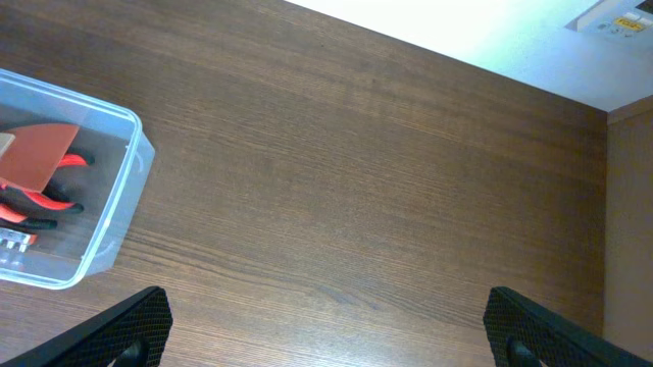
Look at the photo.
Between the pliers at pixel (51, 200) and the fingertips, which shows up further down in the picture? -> The fingertips are further down in the picture.
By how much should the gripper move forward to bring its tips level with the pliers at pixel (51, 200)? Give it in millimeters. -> Around 256 mm forward.
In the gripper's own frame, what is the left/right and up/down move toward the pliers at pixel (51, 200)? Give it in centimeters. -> Move the gripper 31.1 cm to the left and 10.2 cm down.
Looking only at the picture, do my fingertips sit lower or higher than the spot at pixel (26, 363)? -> The fingertips are higher in the picture.
